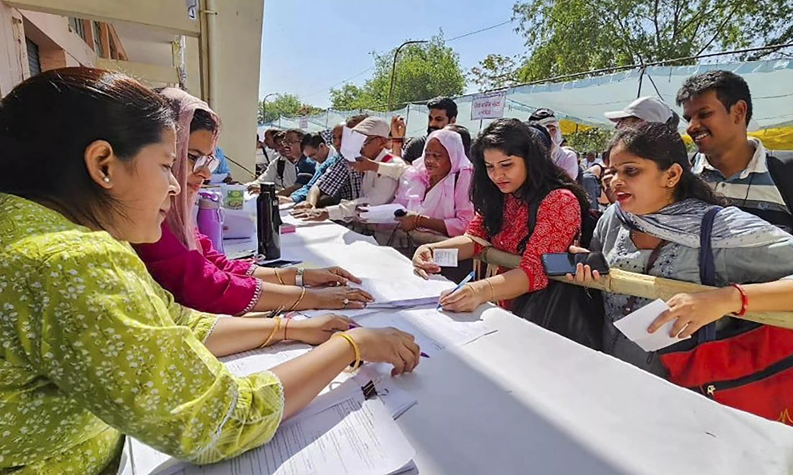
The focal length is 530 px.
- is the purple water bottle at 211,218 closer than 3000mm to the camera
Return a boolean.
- True
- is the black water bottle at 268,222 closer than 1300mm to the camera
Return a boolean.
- False
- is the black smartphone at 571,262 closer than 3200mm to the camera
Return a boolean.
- True
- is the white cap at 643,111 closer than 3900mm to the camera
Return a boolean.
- True
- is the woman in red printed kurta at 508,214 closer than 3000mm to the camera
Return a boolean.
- True
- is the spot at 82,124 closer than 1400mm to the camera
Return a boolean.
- True
